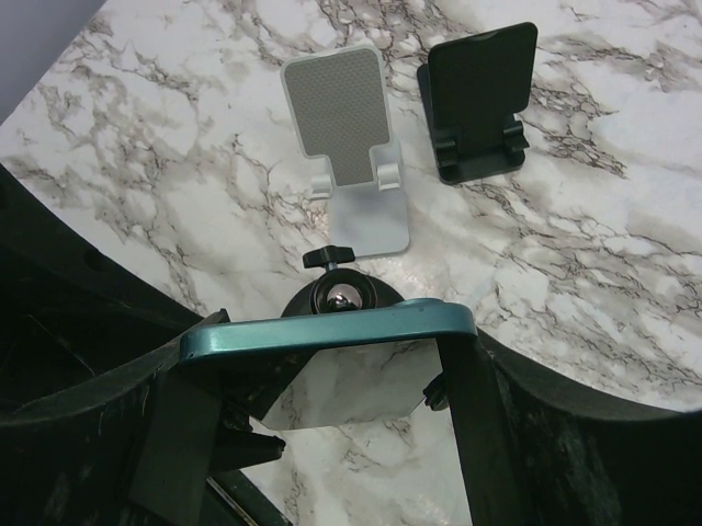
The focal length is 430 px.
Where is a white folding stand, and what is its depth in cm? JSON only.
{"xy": [335, 88], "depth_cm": 27.3}
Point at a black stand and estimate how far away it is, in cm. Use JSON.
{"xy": [474, 79], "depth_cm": 28.7}
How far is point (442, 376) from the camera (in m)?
0.150
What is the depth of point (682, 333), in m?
0.307
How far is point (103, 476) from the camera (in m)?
0.072
